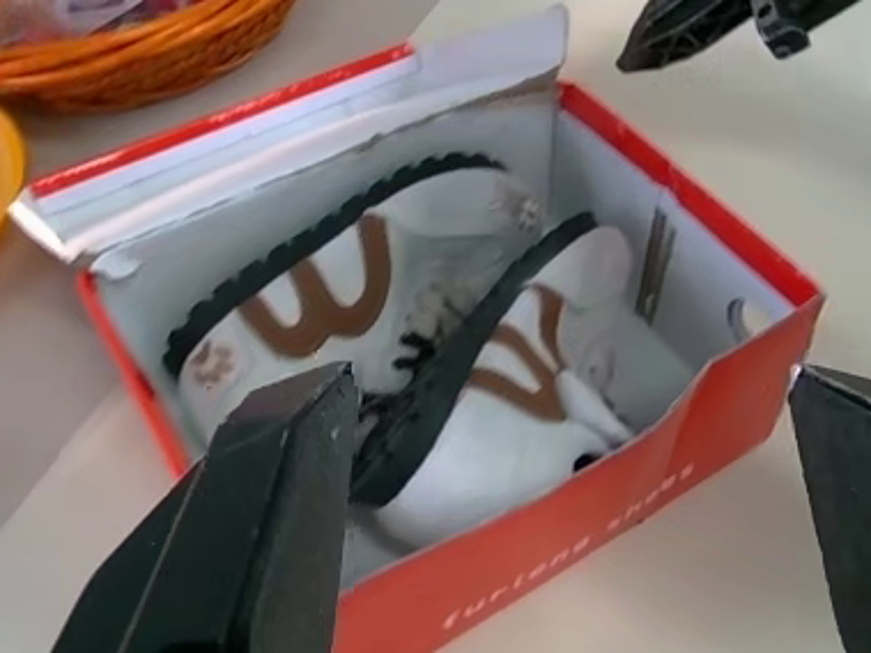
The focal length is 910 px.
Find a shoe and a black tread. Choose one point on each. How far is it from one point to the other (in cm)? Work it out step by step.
Shoe: pixel (371, 286), depth ≈ 31.8 cm
Black tread: pixel (263, 270), depth ≈ 31.5 cm
Gap in the image plane ≈ 3.8 cm
Depth gap = 31.8 - 31.5 = 0.3 cm
Total distance = √(gap in the image plane² + depth gap²) = √(3.8² + 0.3²) = 3.8 cm
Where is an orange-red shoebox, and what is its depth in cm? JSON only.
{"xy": [162, 217], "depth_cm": 30.3}
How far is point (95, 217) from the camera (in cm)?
31.5
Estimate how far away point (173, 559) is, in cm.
6.6
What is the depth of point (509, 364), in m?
0.277
